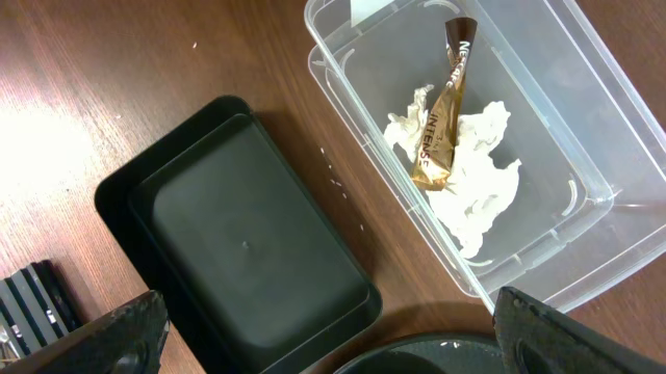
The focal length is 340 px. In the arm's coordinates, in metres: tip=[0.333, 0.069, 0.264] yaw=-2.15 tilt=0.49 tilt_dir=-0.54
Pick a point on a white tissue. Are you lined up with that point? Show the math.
White tissue: pixel (468, 204)
Spot straight below the gripper: (337, 227)
Error right in the picture: about 0.132 m
Error up in the picture: about 0.028 m
Picture right, in the arm's axes = (cos(yaw), sin(yaw)) = (cos(-2.15), sin(-2.15)) = (-0.547, -0.837)
Picture up, in the arm's axes = (-sin(yaw), cos(yaw)) = (0.837, -0.547)
Move = error right * picture right + error up * picture up = 0.132 * (-0.547, -0.837) + 0.028 * (0.837, -0.547) = (-0.049, -0.126) m
Goal = tip + move = (0.333, 0.069) + (-0.049, -0.126) = (0.284, -0.057) m
Length of the move = sqrt((-0.049)^2 + (-0.126)^2) = 0.135 m
Lined up (within 0.02 m)? 0.135 >= 0.02, so no
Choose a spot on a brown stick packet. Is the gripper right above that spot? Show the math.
Brown stick packet: pixel (431, 171)
Spot straight below the gripper: (337, 227)
Error right in the picture: about 0.093 m
Error up in the picture: about 0.059 m
Picture right, in the arm's axes = (cos(yaw), sin(yaw)) = (cos(-2.15), sin(-2.15)) = (-0.547, -0.837)
Picture up, in the arm's axes = (-sin(yaw), cos(yaw)) = (0.837, -0.547)
Move = error right * picture right + error up * picture up = 0.093 * (-0.547, -0.837) + 0.059 * (0.837, -0.547) = (-0.001, -0.110) m
Goal = tip + move = (0.333, 0.069) + (-0.001, -0.110) = (0.332, -0.041) m
Length of the move = sqrt((-0.001)^2 + (-0.110)^2) = 0.110 m
Lined up (within 0.02 m)? 0.110 >= 0.02, so no
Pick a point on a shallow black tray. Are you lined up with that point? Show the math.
Shallow black tray: pixel (227, 238)
Spot straight below the gripper: (337, 227)
Error right in the picture: about -0.120 m
Error up in the picture: about -0.014 m
Picture right, in the arm's axes = (cos(yaw), sin(yaw)) = (cos(-2.15), sin(-2.15)) = (-0.547, -0.837)
Picture up, in the arm's axes = (-sin(yaw), cos(yaw)) = (0.837, -0.547)
Move = error right * picture right + error up * picture up = -0.120 * (-0.547, -0.837) + (-0.014) * (0.837, -0.547) = (0.054, 0.108) m
Goal = tip + move = (0.333, 0.069) + (0.054, 0.108) = (0.387, 0.177) m
Length of the move = sqrt(0.054^2 + 0.108^2) = 0.121 m
Lined up (within 0.02 m)? 0.121 >= 0.02, so no
